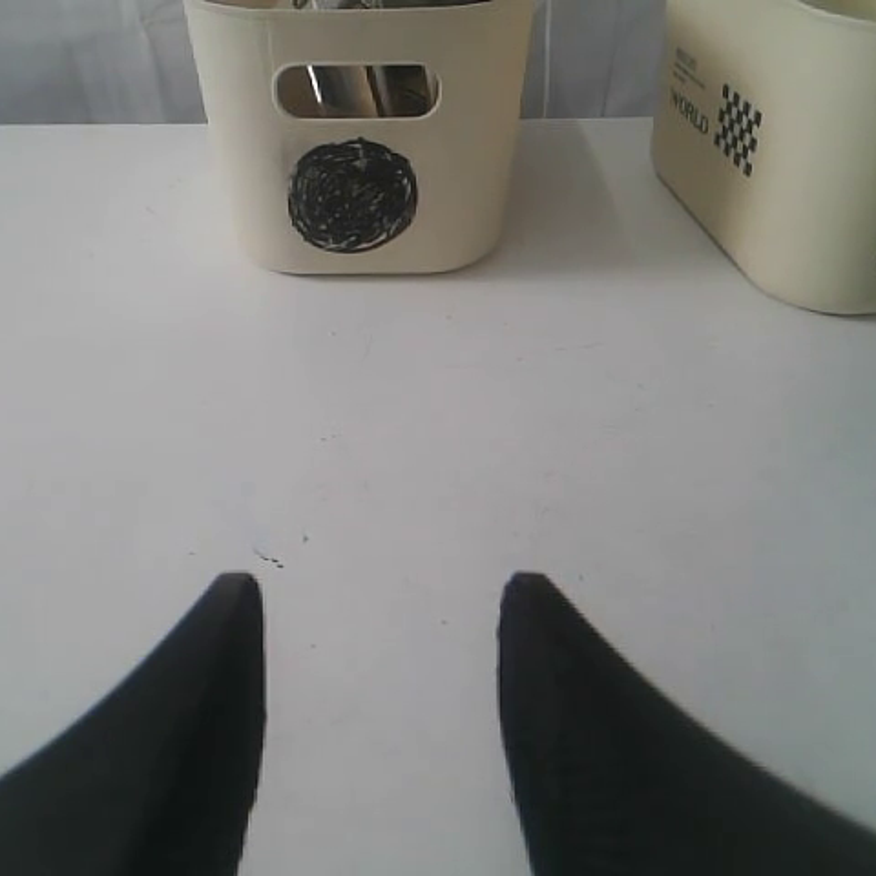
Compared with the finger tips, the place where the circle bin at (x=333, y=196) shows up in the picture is higher.
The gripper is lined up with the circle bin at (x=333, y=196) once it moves 0.02 meters to the left and 0.01 meters up.
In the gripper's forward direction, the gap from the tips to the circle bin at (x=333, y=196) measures 0.36 meters.
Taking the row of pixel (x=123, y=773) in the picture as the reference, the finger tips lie above it.
